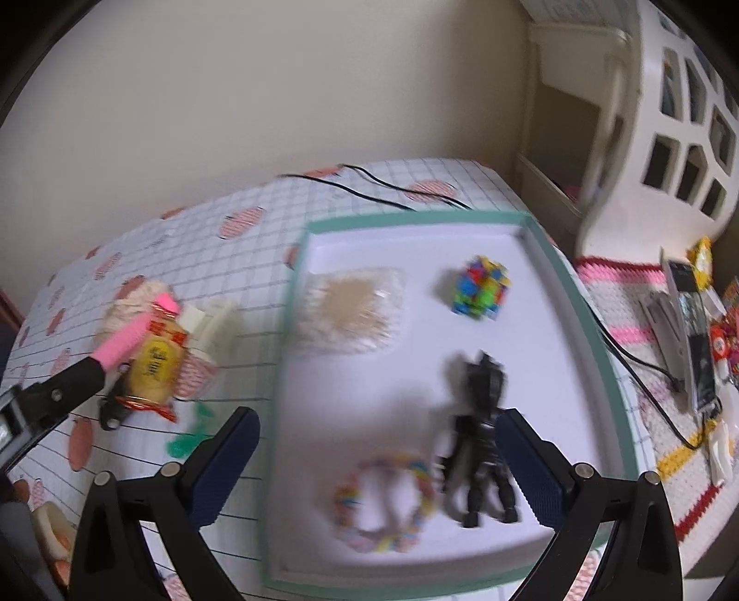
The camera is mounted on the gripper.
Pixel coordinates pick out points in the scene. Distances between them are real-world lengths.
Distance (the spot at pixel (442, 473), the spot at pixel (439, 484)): 17 mm
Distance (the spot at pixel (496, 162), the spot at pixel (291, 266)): 434 mm
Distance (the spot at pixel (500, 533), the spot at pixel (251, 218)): 423 mm
